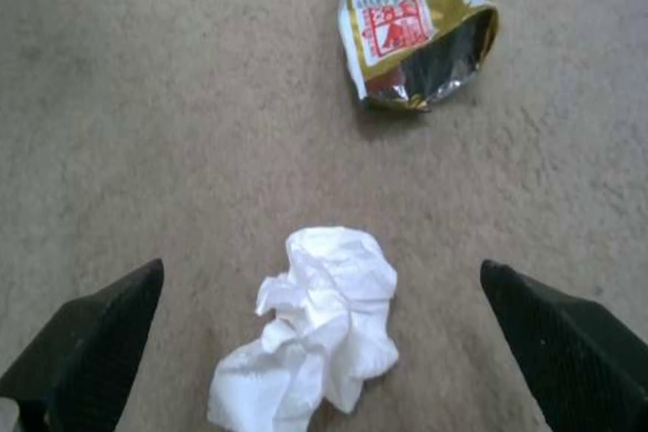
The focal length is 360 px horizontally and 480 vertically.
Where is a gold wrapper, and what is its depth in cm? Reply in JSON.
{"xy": [416, 48], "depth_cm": 17.8}
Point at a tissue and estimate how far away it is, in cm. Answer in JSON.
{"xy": [313, 331], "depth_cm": 13.5}
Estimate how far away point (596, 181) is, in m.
0.181
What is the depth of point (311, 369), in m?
0.131
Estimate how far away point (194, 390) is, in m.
0.145
